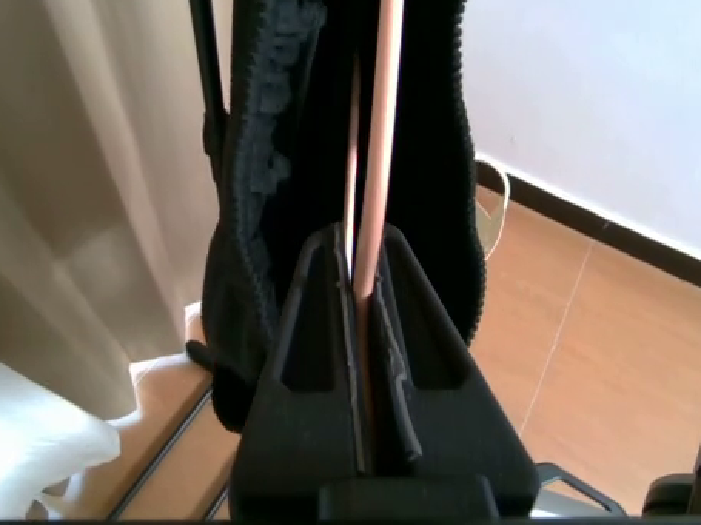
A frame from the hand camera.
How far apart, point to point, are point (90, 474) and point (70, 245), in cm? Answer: 58.8 cm
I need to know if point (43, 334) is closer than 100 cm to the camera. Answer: Yes
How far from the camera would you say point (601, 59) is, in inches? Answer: 50.0 in
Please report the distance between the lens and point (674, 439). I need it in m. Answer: 1.318 m
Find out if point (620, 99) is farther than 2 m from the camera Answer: No
